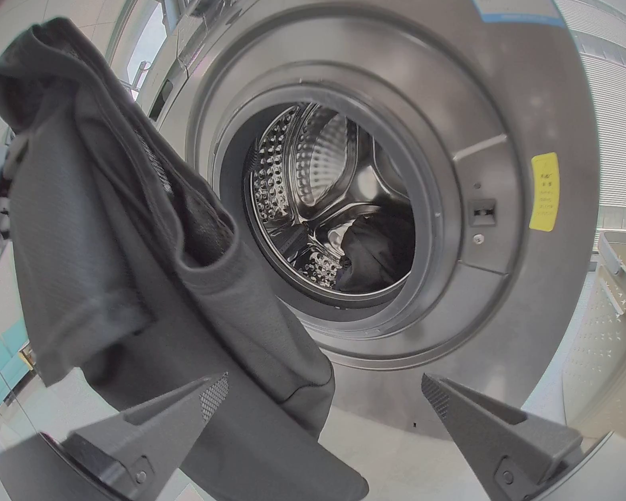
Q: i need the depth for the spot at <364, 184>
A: About 45.1cm
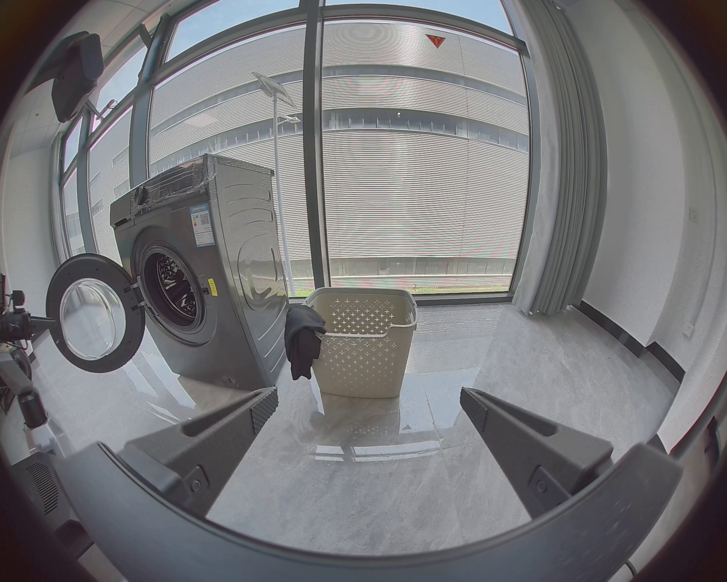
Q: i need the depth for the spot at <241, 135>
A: About 88.0cm
